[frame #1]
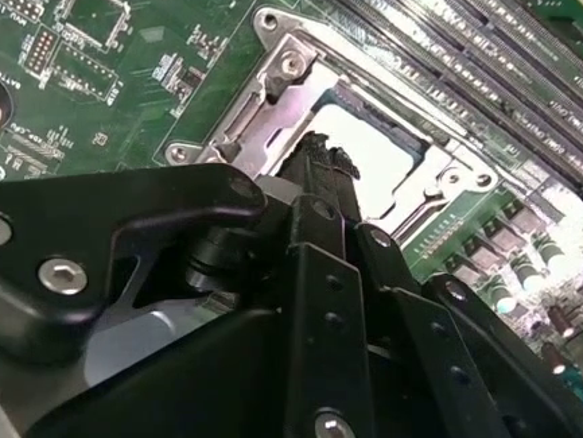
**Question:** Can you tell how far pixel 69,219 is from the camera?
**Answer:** Approximately 80mm.

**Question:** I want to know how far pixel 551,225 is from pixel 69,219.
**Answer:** Approximately 182mm.

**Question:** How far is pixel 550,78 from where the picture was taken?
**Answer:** Approximately 170mm.

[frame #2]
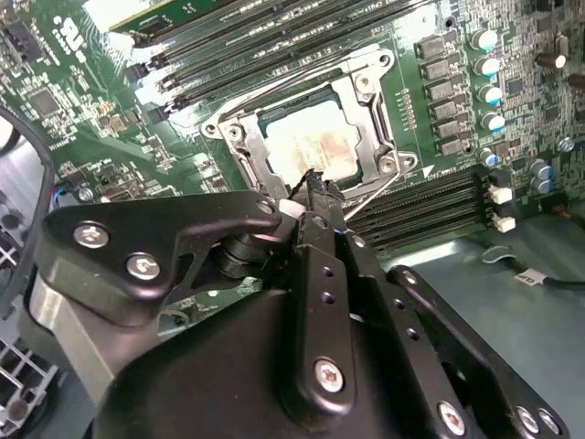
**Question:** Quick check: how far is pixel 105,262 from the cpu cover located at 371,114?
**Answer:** Approximately 151mm.

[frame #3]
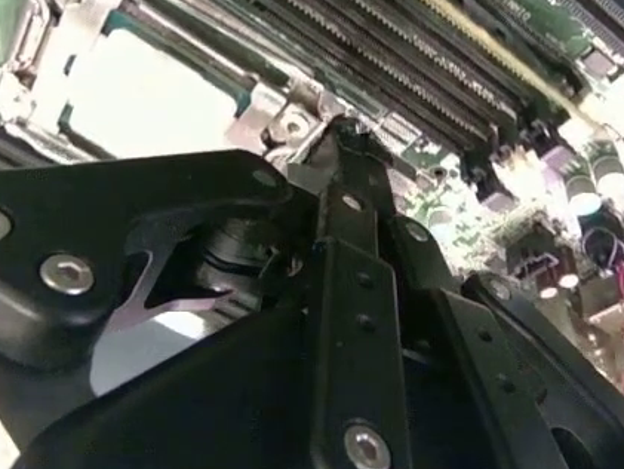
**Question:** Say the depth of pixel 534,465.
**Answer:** Approximately 71mm.

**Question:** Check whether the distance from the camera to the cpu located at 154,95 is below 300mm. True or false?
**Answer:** True.

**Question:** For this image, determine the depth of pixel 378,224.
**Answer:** Approximately 130mm.

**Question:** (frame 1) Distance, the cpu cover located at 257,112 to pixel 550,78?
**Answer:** Approximately 94mm.

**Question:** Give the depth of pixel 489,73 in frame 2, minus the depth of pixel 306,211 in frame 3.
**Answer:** 47mm.

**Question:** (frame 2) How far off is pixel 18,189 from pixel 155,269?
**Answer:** Approximately 218mm.

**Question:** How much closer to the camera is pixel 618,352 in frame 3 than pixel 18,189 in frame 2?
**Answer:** 38mm.

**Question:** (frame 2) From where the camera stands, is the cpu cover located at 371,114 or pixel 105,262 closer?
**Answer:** Pixel 105,262.

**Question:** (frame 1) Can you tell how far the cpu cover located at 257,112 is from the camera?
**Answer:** Approximately 174mm.

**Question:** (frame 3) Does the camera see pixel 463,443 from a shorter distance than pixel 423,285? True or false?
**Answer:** True.

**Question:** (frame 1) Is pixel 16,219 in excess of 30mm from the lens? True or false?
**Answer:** True.

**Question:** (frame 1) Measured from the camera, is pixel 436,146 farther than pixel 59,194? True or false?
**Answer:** True.

